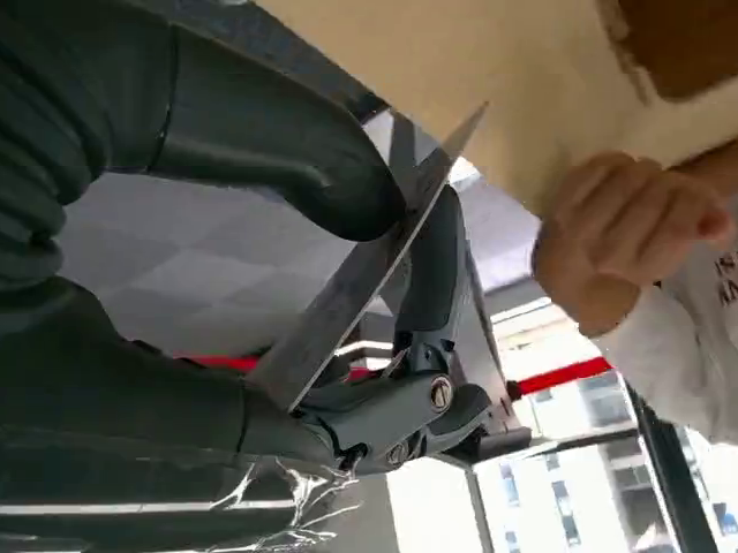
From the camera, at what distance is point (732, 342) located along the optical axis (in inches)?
24.29

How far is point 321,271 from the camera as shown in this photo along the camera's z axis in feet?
6.186

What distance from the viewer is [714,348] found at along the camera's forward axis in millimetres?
628

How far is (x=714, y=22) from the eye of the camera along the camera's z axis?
19.2cm
